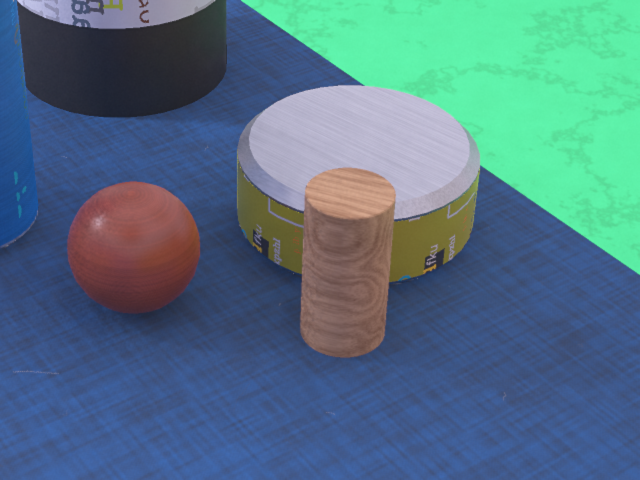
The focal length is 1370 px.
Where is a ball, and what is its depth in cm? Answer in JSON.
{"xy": [133, 247], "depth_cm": 42.5}
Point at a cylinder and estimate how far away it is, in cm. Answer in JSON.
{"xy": [346, 261], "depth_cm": 41.5}
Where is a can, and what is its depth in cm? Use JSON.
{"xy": [369, 141], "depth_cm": 47.7}
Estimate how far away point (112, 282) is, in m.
0.428
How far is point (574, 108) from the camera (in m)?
2.044
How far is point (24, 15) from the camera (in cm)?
54.2
